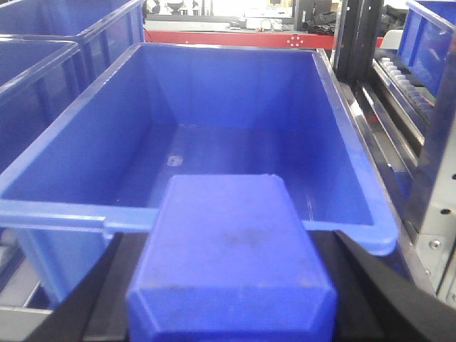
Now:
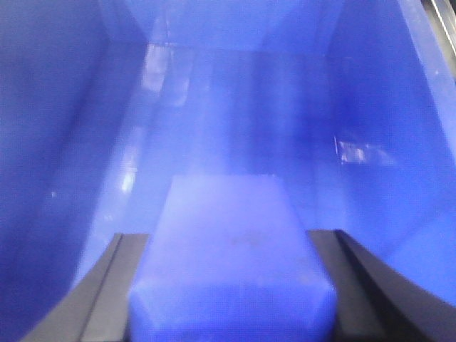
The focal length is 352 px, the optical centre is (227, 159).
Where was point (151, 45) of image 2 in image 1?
[179, 126]
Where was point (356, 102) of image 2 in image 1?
[310, 145]
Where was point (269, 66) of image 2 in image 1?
[259, 136]
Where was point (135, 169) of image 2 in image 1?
hidden
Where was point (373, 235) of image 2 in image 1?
[321, 210]
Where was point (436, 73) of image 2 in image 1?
[338, 110]
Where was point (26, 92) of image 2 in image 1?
[112, 136]
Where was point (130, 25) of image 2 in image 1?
[167, 112]
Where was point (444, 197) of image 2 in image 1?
[340, 158]
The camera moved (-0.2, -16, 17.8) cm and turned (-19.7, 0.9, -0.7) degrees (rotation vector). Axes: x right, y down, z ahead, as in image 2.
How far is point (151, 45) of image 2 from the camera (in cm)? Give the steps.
Match in image 1: (179, 126)
Lens distortion: small
With the camera's turn undone = (179, 126) rotated by (19.7, -0.9, 0.7) degrees = (169, -7)
Parallax in y = -7 - 45 = -52 px
Pixels from centre = -7 - 159 = -166 px
Depth = (focal length * move down - pixels from centre * move ahead) / parallax = (352 * (-16) - (-166) * 17.8) / (-52) = (-5632 - (-2954.8)) / (-52) = -2677.2 / (-52) = 51.5 cm
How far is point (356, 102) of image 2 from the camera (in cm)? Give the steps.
Match in image 1: (310, 145)
Lens distortion: small
With the camera's turn undone = (310, 145) rotated by (19.7, -0.9, 0.7) degrees = (311, 18)
Parallax in y = 18 - 102 = -84 px
Pixels from centre = 18 - 159 = -141 px
Depth = (focal length * move down - pixels from centre * move ahead) / parallax = (352 * (-16) - (-141) * 17.8) / (-84) = (-5632 - (-2509.8)) / (-84) = -3122.2 / (-84) = 37.2 cm
